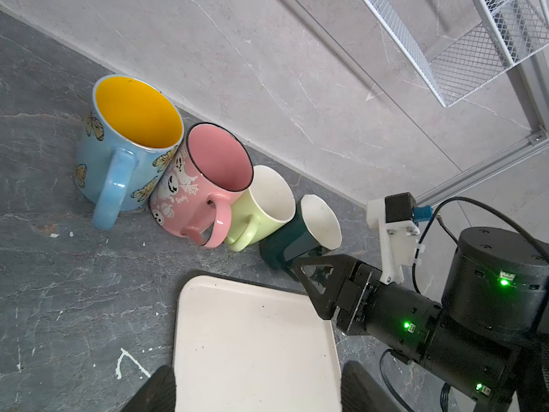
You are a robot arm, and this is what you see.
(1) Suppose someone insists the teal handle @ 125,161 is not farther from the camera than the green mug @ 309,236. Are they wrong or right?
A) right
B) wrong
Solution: A
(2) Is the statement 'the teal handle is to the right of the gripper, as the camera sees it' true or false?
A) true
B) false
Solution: B
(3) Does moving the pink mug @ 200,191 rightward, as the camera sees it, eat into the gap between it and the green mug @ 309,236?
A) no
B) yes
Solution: B
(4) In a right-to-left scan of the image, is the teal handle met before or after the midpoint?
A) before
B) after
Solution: B
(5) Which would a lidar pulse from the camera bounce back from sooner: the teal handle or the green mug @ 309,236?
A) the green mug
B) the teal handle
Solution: B
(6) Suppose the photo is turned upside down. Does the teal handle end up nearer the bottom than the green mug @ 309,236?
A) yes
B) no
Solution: A
